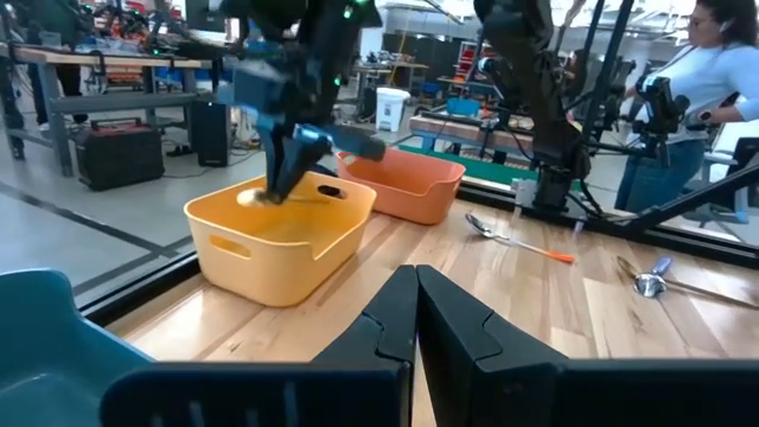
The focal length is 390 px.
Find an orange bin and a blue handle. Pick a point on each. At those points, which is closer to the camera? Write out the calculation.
Orange bin: at (415, 179), depth ≈ 71.8 cm
Blue handle: at (662, 265), depth ≈ 57.2 cm
Comparison: 57.2 < 71.8
Closer: blue handle
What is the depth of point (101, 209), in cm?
242.6
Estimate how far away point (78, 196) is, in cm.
256.4
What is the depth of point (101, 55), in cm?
288.1
